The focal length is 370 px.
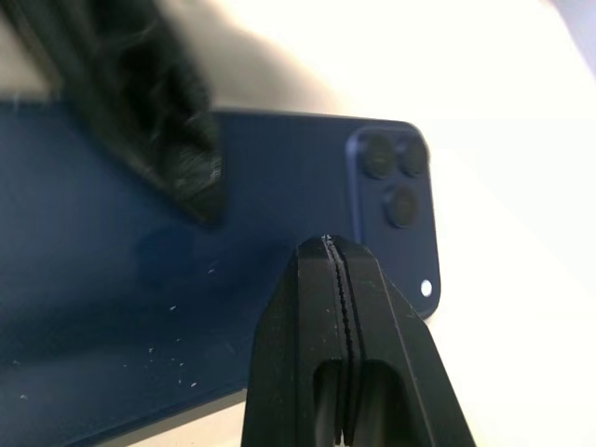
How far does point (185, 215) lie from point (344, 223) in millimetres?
55

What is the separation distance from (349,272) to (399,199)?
0.075m

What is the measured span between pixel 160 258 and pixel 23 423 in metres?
0.042

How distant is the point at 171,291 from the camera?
90 mm

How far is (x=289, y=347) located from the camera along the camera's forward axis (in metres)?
0.059

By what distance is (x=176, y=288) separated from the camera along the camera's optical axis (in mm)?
91

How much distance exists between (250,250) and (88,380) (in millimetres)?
47

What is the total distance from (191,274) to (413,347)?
56mm

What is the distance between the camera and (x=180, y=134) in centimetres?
9.3

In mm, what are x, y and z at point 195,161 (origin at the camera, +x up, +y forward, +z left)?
(15, 91, 24)

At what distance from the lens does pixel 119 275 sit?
0.086 meters

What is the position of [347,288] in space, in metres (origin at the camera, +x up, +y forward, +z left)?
(-0.012, 0.070, -0.010)

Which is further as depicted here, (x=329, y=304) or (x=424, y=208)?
(x=424, y=208)

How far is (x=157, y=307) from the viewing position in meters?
0.089

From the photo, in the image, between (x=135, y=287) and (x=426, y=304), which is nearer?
(x=135, y=287)

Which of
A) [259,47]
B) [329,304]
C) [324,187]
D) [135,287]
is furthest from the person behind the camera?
[259,47]

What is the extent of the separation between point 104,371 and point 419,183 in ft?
0.413

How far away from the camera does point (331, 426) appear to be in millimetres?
61

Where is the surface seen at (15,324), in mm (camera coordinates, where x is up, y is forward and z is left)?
(-21, 77, 59)

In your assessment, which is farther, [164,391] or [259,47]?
[259,47]

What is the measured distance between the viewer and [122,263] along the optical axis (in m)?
0.086

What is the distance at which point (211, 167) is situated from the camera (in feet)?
0.303

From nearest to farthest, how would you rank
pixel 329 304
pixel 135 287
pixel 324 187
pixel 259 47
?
1. pixel 329 304
2. pixel 135 287
3. pixel 324 187
4. pixel 259 47
